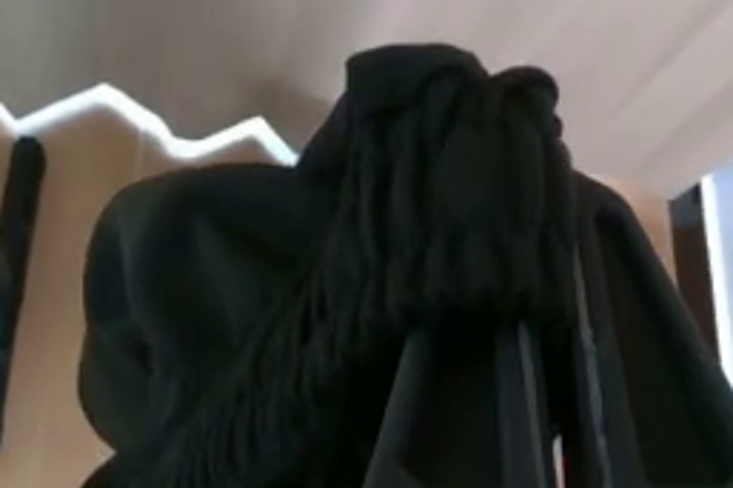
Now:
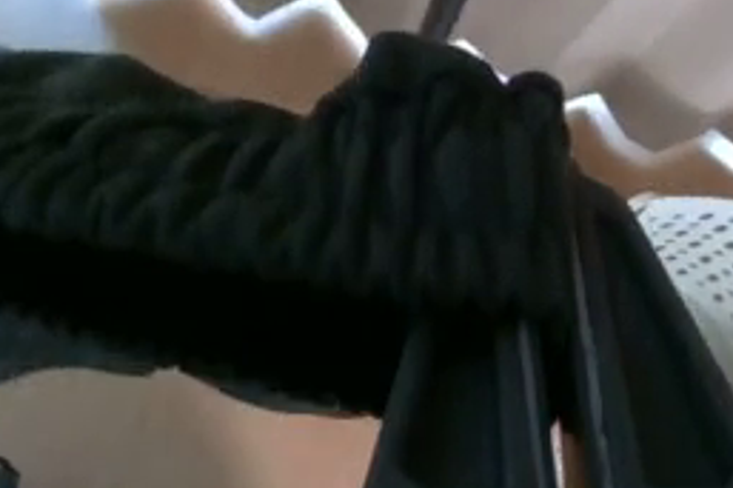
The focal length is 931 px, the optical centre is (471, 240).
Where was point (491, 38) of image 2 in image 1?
[125, 69]
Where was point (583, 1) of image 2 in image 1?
[185, 1]
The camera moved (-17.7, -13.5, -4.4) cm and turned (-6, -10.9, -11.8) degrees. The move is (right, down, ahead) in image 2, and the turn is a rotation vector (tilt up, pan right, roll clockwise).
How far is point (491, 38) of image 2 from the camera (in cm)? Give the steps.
Match in image 1: (125, 69)
Lens distortion: small
With the camera's turn undone = (125, 69) rotated by (6, 10.9, 11.8) degrees = (358, -72)
Shift in x = 358 − 491 = -133 px
Pixels from centre = 358 − 471 = -113 px
Depth = (focal length × move right − pixels from centre × move ahead) / shift = (931 × (-17.7) − (-113) × (-4.4)) / (-133) = (-16478.7 − 497.2) / (-133) = -16975.9 / (-133) = 127.6 cm
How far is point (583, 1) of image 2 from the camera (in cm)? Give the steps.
Match in image 1: (185, 1)
Lens distortion: small
With the camera's turn undone = (185, 1) rotated by (6, 10.9, 11.8) degrees = (427, -132)
Shift in x = 427 − 583 = -156 px
Pixels from centre = 427 − 471 = -44 px
Depth = (focal length × move right − pixels from centre × move ahead) / shift = (931 × (-17.7) − (-44) × (-4.4)) / (-156) = (-16478.7 − 193.6) / (-156) = -16672.3 / (-156) = 106.9 cm
